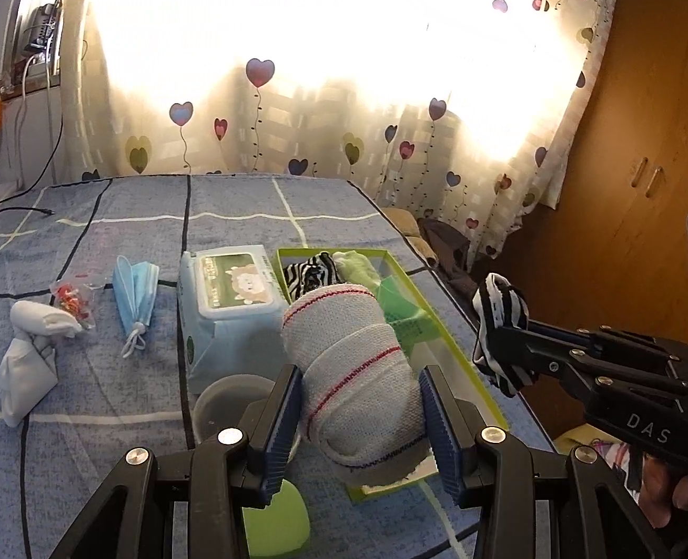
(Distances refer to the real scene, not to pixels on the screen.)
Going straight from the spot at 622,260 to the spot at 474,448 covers 95.3 cm.
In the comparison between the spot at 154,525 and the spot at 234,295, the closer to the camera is the spot at 154,525.
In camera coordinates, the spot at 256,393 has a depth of 19.9 cm.
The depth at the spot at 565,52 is 57.1 cm.
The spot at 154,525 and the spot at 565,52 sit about 108.9 cm from each other.
